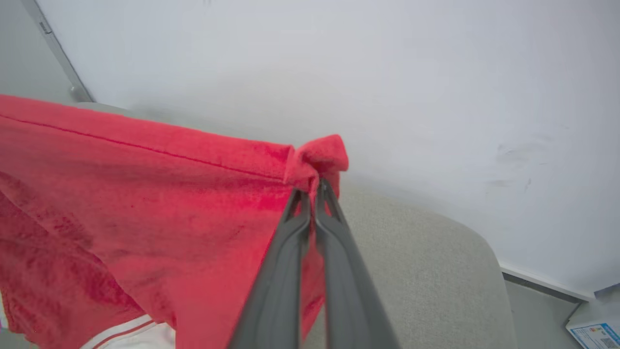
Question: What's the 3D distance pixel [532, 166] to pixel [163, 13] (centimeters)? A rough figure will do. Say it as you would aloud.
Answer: ninety-one centimetres

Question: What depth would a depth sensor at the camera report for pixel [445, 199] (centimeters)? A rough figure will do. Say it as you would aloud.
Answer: sixty-four centimetres

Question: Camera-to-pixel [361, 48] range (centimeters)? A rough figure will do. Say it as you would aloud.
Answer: forty-six centimetres

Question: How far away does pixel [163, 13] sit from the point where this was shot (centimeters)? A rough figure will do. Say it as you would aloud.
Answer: fifty-four centimetres

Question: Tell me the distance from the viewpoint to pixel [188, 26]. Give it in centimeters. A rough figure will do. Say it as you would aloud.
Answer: fifty-four centimetres

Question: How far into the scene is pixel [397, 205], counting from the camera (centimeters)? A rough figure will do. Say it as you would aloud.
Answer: forty-nine centimetres

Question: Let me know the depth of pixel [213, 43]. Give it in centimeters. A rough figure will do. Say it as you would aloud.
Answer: fifty-five centimetres

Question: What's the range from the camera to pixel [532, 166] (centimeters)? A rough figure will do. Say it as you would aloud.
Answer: fifty centimetres

